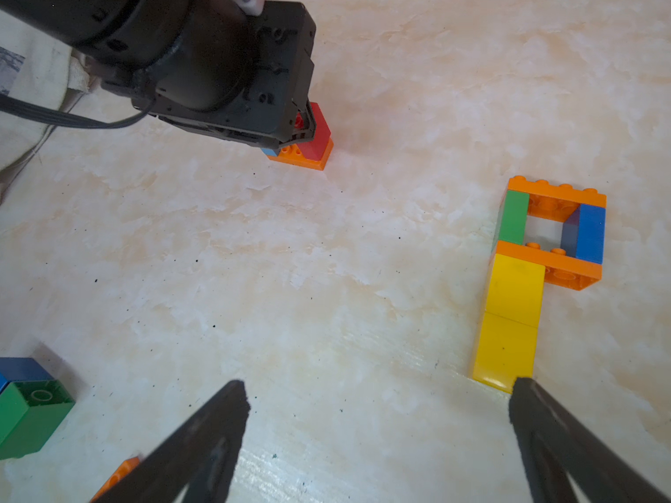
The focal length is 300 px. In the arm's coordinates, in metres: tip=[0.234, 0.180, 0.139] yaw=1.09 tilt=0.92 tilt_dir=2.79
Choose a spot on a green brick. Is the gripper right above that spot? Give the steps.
Green brick: pixel (513, 206)
Where the gripper would land: (408, 389)
Error right in the image ≈ 0.084 m
Error up in the image ≈ 0.113 m
Image right, in the arm's axes = (cos(yaw), sin(yaw)) = (cos(1.09), sin(1.09)) = (0.462, 0.887)
Image up, in the arm's axes = (-sin(yaw), cos(yaw)) = (-0.887, 0.462)
Move = error right · image right + error up · image up = 0.084 · (0.462, 0.887) + 0.113 · (-0.887, 0.462) = (-0.061, 0.127) m
Target = tip + move = (0.234, 0.180) + (-0.061, 0.127) = (0.173, 0.307) m
Distance to move = √((-0.061)² + 0.127²) = 0.141 m
Lined up (within 0.02 m)? 0.141 ≥ 0.02, so no
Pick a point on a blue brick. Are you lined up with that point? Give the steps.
Blue brick: pixel (25, 369)
Where the gripper would land: (408, 389)
Error right in the image ≈ -0.324 m
Error up in the image ≈ 0.011 m
Image right, in the arm's axes = (cos(yaw), sin(yaw)) = (cos(1.09), sin(1.09)) = (0.462, 0.887)
Image up, in the arm's axes = (-sin(yaw), cos(yaw)) = (-0.887, 0.462)
Move = error right · image right + error up · image up = -0.324 · (0.462, 0.887) + 0.011 · (-0.887, 0.462) = (-0.159, -0.282) m
Target = tip + move = (0.234, 0.180) + (-0.159, -0.282) = (0.075, -0.102) m
Distance to move = √((-0.159)² + (-0.282)²) = 0.324 m
Lined up (within 0.02 m)? 0.324 ≥ 0.02, so no
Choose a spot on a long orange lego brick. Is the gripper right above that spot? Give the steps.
Long orange lego brick: pixel (555, 202)
Where the gripper would land: (408, 389)
Error right in the image ≈ 0.115 m
Error up in the image ≈ 0.116 m
Image right, in the arm's axes = (cos(yaw), sin(yaw)) = (cos(1.09), sin(1.09)) = (0.462, 0.887)
Image up, in the arm's axes = (-sin(yaw), cos(yaw)) = (-0.887, 0.462)
Move = error right · image right + error up · image up = 0.115 · (0.462, 0.887) + 0.116 · (-0.887, 0.462) = (-0.050, 0.156) m
Target = tip + move = (0.234, 0.180) + (-0.050, 0.156) = (0.184, 0.336) m
Distance to move = √((-0.050)² + 0.156²) = 0.164 m
Lined up (within 0.02 m)? 0.164 ≥ 0.02, so no
